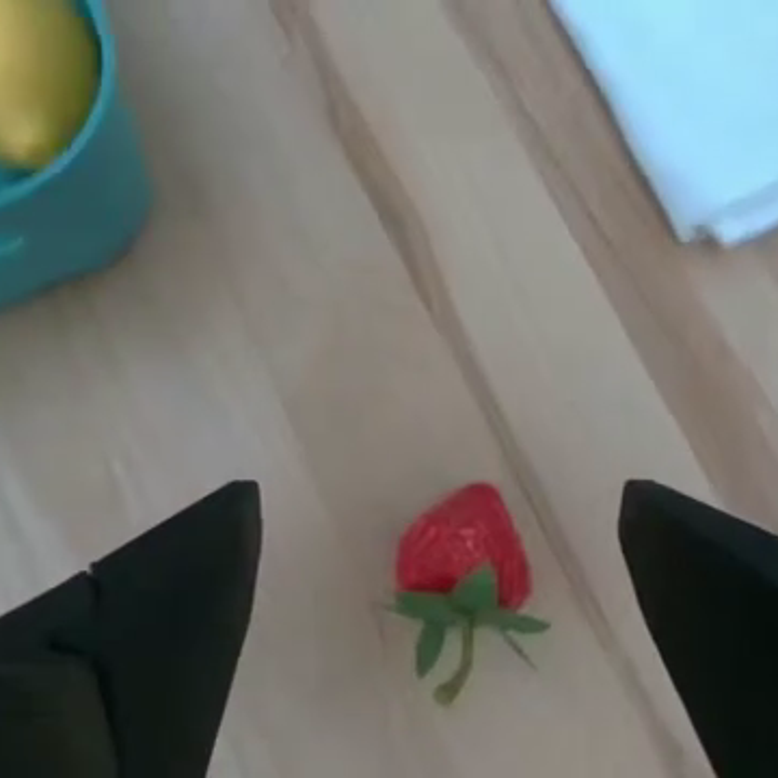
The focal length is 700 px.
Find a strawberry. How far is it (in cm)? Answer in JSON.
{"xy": [461, 558], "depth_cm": 15.3}
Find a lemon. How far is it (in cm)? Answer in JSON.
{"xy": [1, 52], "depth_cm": 15.6}
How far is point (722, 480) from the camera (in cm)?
18.2
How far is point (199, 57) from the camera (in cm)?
19.9
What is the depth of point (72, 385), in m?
0.181
